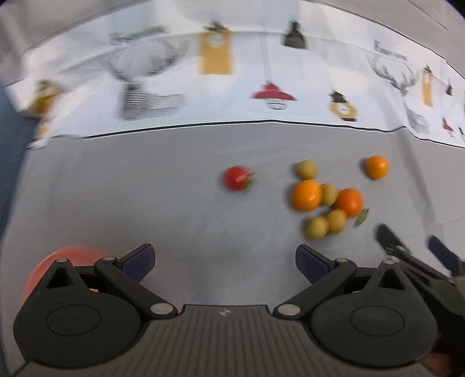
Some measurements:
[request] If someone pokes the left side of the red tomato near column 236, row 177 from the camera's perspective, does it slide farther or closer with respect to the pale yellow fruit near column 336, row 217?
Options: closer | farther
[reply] closer
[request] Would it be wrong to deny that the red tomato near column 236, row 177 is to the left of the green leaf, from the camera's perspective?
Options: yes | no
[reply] yes
